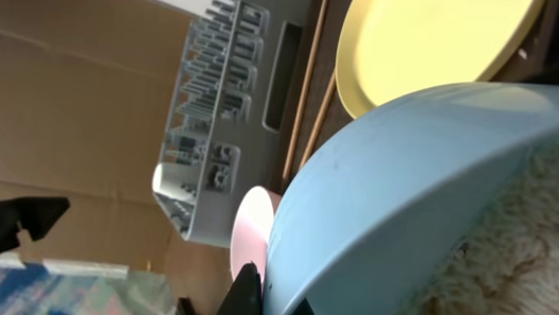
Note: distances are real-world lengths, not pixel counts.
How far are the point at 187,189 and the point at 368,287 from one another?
1.802 feet

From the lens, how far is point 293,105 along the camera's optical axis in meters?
0.450

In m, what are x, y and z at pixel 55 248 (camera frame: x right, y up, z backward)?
(-0.635, -0.258, -0.930)

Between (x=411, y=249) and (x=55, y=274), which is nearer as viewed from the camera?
(x=411, y=249)

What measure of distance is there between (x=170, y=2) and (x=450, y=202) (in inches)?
43.07

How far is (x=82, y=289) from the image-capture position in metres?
0.964

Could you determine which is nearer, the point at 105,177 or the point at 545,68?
the point at 545,68

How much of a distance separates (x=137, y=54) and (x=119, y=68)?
6.7 centimetres

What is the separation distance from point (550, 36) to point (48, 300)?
1188 millimetres

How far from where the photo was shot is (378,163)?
0.215 feet

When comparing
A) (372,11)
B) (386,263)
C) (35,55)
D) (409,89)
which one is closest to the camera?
(386,263)

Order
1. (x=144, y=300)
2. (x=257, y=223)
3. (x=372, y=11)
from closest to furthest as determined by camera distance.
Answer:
(x=372, y=11), (x=257, y=223), (x=144, y=300)

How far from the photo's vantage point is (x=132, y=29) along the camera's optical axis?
98.9cm

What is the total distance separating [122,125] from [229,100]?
67.2 cm

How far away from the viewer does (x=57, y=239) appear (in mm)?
931

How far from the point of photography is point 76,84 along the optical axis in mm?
932

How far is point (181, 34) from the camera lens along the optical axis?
1048mm

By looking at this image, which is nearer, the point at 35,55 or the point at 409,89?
the point at 409,89

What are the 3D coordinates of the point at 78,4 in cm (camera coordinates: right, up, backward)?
(-55.7, 42.3, -92.8)

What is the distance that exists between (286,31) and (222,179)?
0.714 ft

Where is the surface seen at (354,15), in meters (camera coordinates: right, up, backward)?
(0.072, 0.137, -0.338)

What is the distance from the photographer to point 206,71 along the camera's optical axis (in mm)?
637

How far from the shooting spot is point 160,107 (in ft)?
3.385
